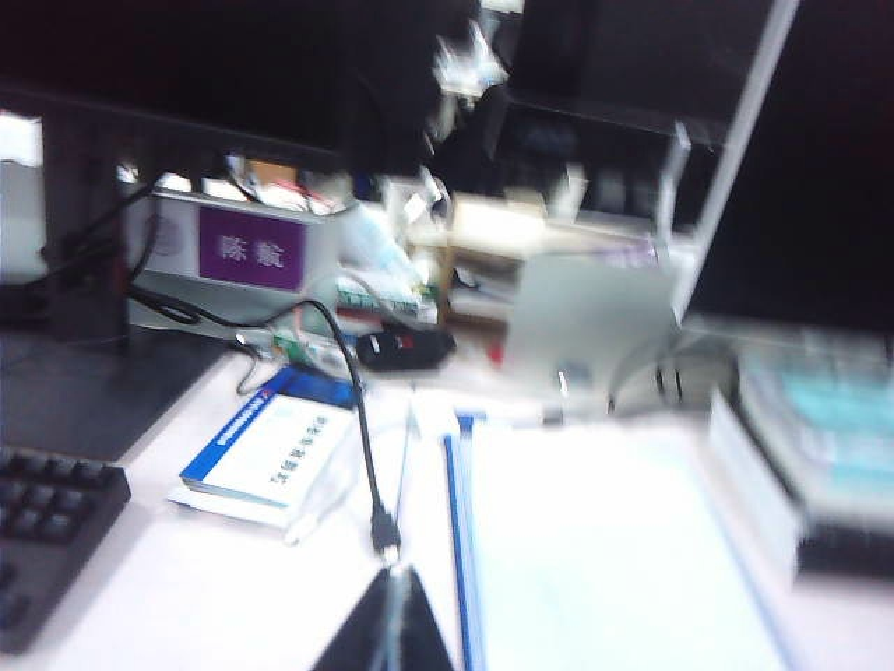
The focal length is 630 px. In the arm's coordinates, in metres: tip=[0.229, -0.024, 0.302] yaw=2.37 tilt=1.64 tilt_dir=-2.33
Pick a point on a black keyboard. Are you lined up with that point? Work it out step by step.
Black keyboard: pixel (49, 538)
Spot straight below the gripper: below the image
Offset right in the image ≈ -0.233 m
Offset up in the image ≈ 0.245 m
Image right, in the arm's axes = (cos(yaw), sin(yaw)) = (cos(2.37), sin(2.37)) = (-0.717, 0.697)
Image up, in the arm's axes = (-sin(yaw), cos(yaw)) = (-0.697, -0.717)
Move = offset right * image right + offset up * image up = -0.233 * (-0.717, 0.697) + 0.245 * (-0.697, -0.717) = (-0.004, -0.338) m
New position = tip + move = (0.229, -0.024) + (-0.004, -0.338) = (0.225, -0.362) m
Length of the move = sqrt((-0.004)^2 + (-0.338)^2) = 0.338 m
Lined up (within 0.02 m)? 0.338 >= 0.02, so no
